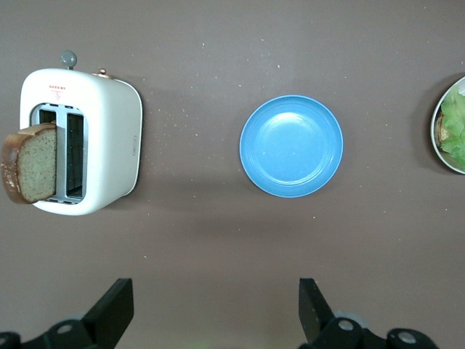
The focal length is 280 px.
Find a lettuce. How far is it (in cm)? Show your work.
Location: (453, 105)
Edges: (452, 87), (452, 158)
Apparent size = 158 - 87 = 71 px
Real size: about 12.9 cm
Depth = focal length * real size / apparent size = 280 * 12.9 / 71 = 50.9 cm
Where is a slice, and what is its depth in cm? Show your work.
Location: (30, 149)
Edges: (28, 127), (28, 203)
Apparent size = 203 - 127 = 76 px
Real size: about 10.3 cm
Depth = focal length * real size / apparent size = 280 * 10.3 / 76 = 37.9 cm
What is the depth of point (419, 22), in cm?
51.3
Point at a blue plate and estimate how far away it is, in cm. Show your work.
Location: (291, 137)
Edges: (240, 146), (342, 146)
Apparent size = 342 - 240 = 102 px
Real size: about 19.7 cm
Depth = focal length * real size / apparent size = 280 * 19.7 / 102 = 54.1 cm
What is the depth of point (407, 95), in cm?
53.9
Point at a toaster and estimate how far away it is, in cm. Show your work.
Location: (94, 109)
Edges: (81, 72), (81, 214)
Apparent size = 214 - 72 = 142 px
Real size: about 21.4 cm
Depth = focal length * real size / apparent size = 280 * 21.4 / 142 = 42.2 cm
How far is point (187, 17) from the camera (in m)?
0.525
